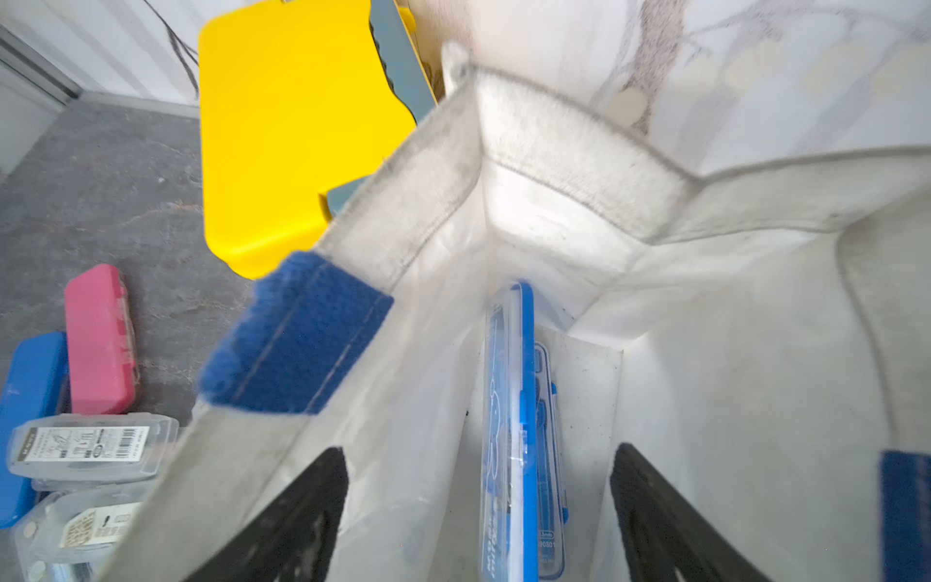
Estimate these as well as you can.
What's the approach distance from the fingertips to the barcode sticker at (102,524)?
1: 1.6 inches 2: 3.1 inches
2
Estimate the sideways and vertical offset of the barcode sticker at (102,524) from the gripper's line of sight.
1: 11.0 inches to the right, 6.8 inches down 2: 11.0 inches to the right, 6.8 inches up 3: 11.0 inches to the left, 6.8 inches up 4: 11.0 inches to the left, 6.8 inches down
4
